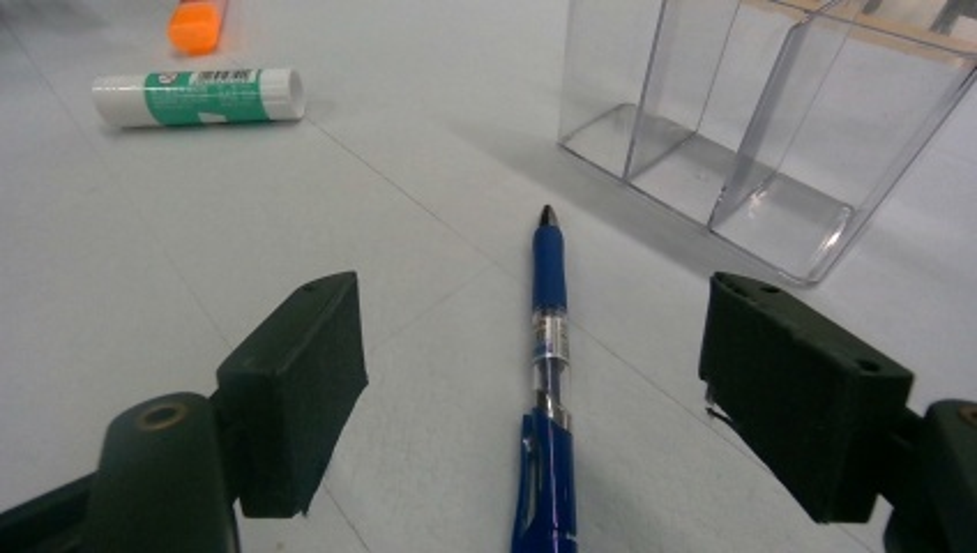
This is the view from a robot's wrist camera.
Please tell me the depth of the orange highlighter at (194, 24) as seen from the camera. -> Approx. 306 mm.
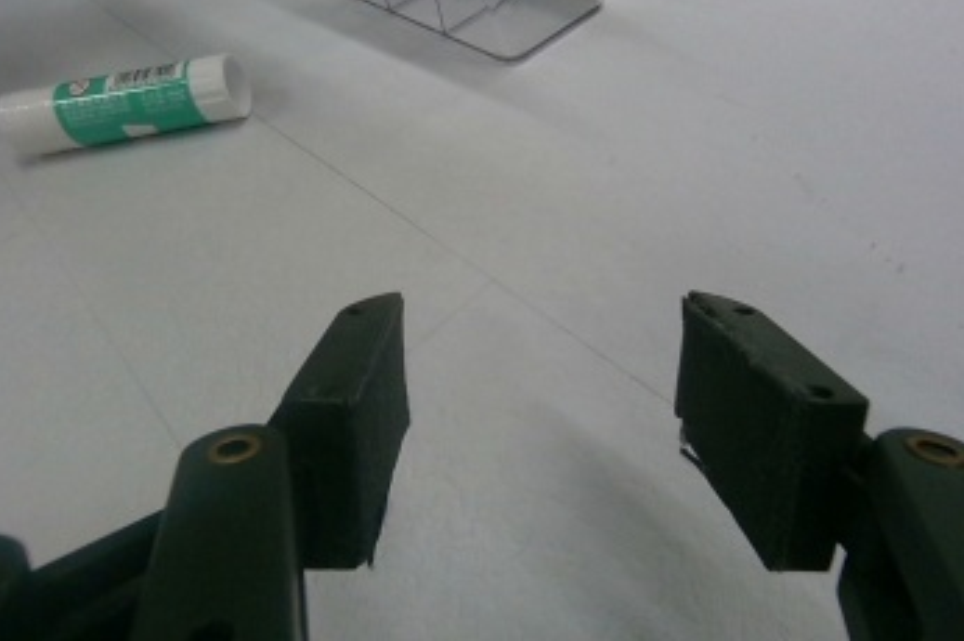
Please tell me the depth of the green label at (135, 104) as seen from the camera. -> Approx. 238 mm.
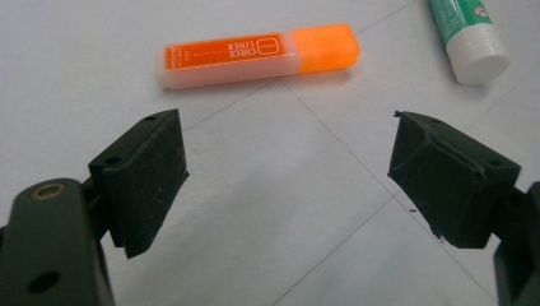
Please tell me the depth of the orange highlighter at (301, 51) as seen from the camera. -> Approx. 154 mm.
